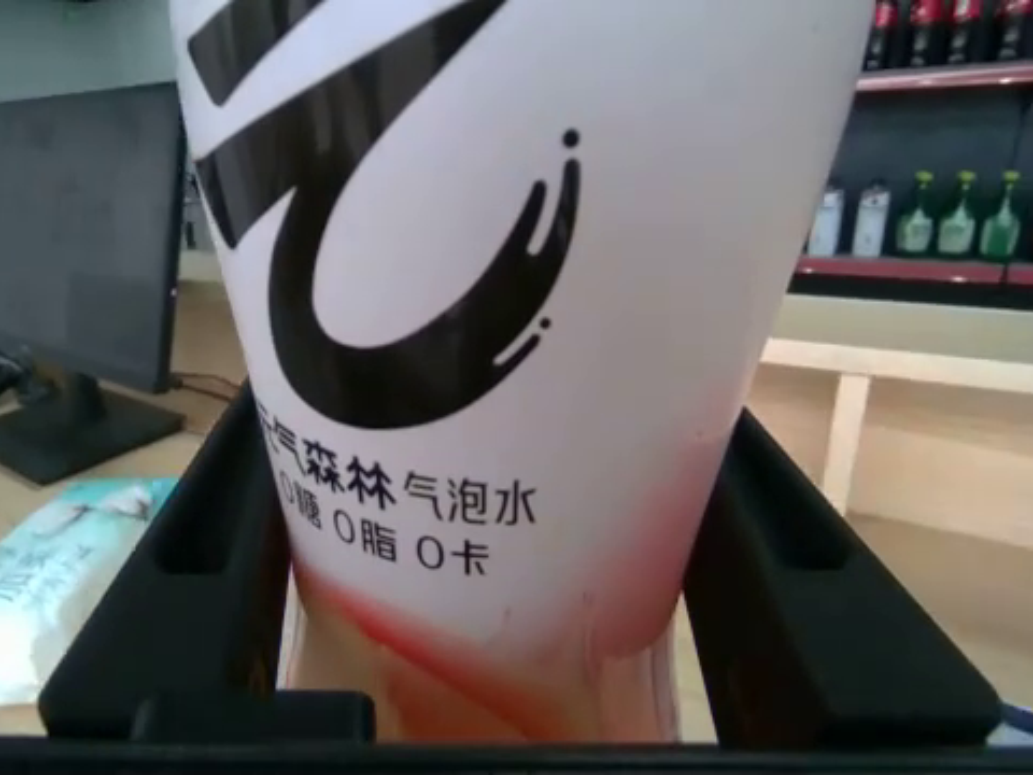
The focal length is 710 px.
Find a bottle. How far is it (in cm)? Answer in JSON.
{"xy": [874, 201], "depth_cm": 170.9}
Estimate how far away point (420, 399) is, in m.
0.067
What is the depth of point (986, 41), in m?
1.555
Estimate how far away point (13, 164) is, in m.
0.771
